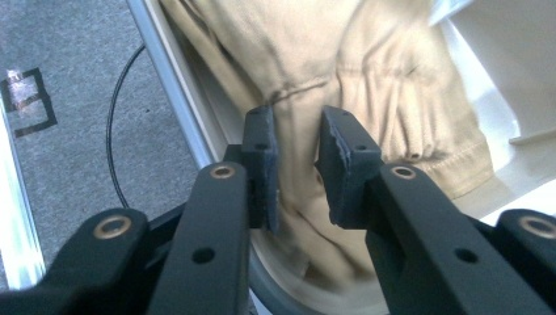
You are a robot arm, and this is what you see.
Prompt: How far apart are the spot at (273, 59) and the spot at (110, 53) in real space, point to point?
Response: Somewhere around 1028 millimeters.

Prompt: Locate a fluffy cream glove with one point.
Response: I can't answer that: there isn't a fluffy cream glove in the photo.

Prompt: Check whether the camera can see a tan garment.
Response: yes

